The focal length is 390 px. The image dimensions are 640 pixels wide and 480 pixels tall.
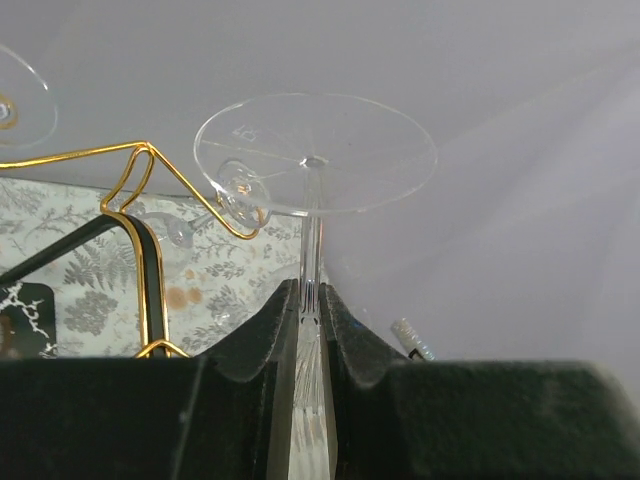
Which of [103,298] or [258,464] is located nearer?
[258,464]

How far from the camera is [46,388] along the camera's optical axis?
0.105 feet

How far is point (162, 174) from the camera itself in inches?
25.63

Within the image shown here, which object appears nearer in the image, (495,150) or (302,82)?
(302,82)

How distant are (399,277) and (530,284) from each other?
301 mm

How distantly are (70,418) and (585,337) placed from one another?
971 mm

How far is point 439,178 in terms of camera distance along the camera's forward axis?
0.979 m

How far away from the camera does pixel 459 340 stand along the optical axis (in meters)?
0.934

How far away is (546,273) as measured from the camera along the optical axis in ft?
2.742

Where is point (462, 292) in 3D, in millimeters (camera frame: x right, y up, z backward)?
(359, -116, -933)

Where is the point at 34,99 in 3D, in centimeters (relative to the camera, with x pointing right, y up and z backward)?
(-29.3, 15.2, -40.9)

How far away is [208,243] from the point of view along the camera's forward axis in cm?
74.1

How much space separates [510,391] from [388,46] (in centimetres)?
60.7

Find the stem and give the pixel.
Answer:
(311, 245)

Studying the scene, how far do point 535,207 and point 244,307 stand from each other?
2.163 ft

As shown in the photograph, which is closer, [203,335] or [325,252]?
[203,335]

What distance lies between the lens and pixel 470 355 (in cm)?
91.8

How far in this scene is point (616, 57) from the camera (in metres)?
0.800
